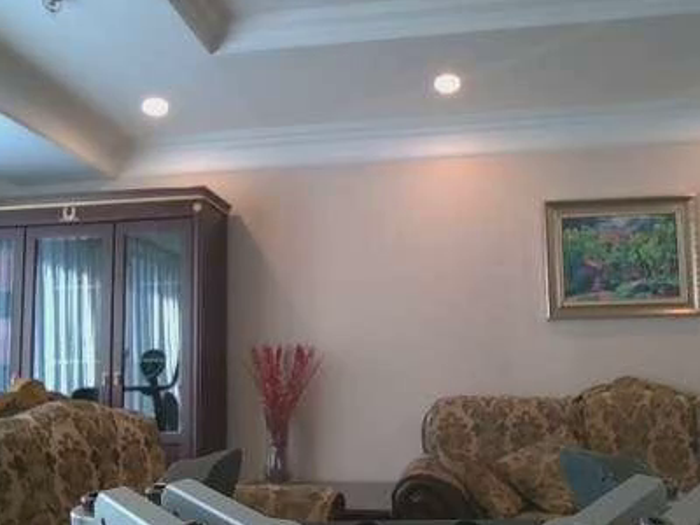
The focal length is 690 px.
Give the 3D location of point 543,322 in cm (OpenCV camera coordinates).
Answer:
(100.8, 31.8, 355.4)

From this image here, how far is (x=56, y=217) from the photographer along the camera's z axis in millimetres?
3661

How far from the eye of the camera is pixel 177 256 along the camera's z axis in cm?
354.4

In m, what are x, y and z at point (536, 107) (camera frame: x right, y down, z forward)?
(0.988, -0.817, 3.673)

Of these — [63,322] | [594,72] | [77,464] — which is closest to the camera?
[77,464]

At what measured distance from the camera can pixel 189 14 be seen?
2.79m

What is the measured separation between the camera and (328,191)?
3884 mm

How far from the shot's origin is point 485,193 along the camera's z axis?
3733 mm

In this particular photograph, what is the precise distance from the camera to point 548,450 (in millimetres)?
2968

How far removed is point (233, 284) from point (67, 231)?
2.970 ft

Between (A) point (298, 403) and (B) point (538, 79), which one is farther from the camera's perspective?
(A) point (298, 403)

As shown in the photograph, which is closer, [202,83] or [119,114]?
[202,83]

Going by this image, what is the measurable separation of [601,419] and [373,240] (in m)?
1.49

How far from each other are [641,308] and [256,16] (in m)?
2.34

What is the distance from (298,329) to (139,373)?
2.815 ft

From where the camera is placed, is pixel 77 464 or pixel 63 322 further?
pixel 63 322

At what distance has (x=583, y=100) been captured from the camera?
357.4 cm

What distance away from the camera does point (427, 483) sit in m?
2.67

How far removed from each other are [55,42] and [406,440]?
247.3 cm

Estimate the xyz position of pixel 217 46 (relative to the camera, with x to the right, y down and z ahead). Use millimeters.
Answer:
(-568, -928, 3034)

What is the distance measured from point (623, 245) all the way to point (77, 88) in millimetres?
2833

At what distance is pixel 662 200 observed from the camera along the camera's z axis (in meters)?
3.54

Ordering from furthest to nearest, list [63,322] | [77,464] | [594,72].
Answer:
[63,322], [594,72], [77,464]
